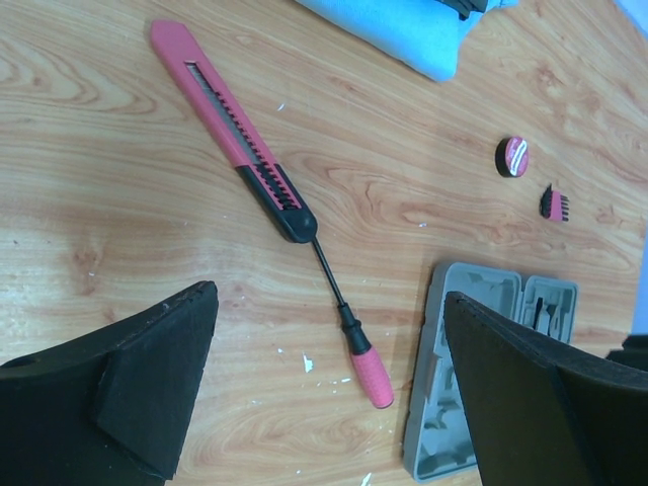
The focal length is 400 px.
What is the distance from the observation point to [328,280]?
1.016ft

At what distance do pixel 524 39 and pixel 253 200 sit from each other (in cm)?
36.1

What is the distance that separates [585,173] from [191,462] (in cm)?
56.0

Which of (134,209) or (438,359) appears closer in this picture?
(134,209)

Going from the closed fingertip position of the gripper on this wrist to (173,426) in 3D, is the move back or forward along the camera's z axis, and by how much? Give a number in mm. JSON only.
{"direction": "back", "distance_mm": 36}

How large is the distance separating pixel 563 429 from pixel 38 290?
0.791ft

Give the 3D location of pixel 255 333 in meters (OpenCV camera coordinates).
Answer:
(-0.053, 0.062, 0.280)

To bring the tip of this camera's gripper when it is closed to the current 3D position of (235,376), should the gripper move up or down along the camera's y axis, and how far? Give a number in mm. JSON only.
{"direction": "down", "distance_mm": 72}

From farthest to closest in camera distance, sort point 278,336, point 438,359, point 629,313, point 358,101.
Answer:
point 629,313 > point 438,359 > point 358,101 > point 278,336

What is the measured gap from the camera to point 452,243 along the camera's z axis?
38.6cm

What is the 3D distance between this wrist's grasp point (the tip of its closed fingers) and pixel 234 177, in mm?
144

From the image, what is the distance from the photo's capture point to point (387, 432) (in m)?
0.360

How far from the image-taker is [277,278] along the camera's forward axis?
0.286m

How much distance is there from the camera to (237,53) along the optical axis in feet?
0.838

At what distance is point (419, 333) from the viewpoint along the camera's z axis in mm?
371

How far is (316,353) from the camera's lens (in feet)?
1.016

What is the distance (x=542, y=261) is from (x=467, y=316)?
41.6 cm

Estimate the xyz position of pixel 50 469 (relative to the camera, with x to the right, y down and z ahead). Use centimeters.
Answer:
(-4.9, 3.9, 6.8)

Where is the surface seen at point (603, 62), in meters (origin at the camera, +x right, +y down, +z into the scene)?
(0.367, -0.247, 0.524)

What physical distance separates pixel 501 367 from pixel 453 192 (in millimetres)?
304

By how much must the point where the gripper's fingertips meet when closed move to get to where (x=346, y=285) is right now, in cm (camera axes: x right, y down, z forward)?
(1.4, 1.2, 17.1)

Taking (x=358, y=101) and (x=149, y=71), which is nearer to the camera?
(x=149, y=71)

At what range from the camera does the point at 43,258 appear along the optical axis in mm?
208

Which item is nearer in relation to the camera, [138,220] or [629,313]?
[138,220]

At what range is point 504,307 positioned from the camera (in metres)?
0.424

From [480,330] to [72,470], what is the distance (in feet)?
0.328

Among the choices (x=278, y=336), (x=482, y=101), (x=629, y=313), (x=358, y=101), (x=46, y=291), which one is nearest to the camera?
(x=46, y=291)
